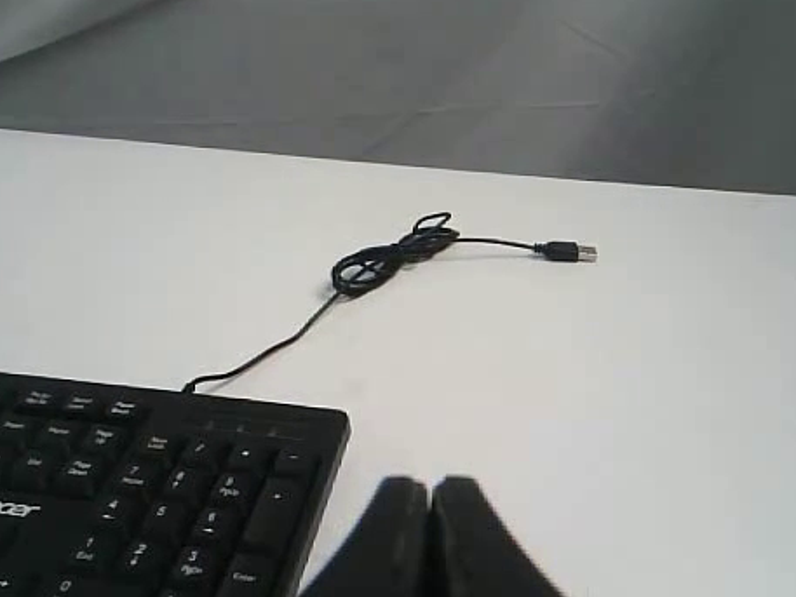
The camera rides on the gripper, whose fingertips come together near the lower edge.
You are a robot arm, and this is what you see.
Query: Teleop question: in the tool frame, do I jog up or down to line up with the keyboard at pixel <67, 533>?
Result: down
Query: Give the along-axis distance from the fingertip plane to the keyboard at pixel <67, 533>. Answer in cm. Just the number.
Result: 16.5
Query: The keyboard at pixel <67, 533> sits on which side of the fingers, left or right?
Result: left
